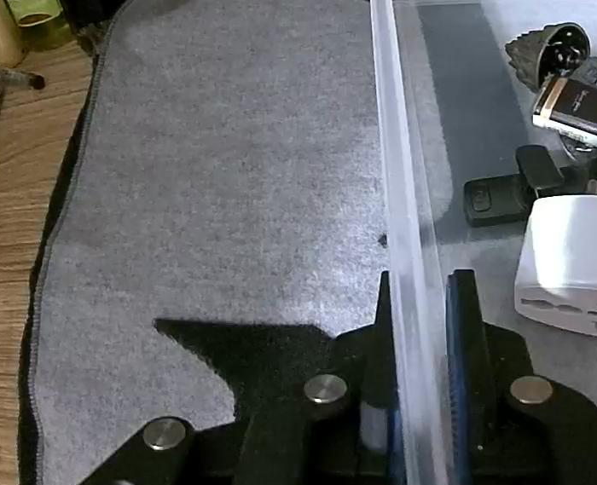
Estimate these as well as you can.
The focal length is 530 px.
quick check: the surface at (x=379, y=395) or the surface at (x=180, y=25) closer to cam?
surface at (x=379, y=395)
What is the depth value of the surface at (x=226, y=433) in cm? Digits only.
8
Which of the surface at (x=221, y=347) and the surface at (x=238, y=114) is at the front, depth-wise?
surface at (x=221, y=347)
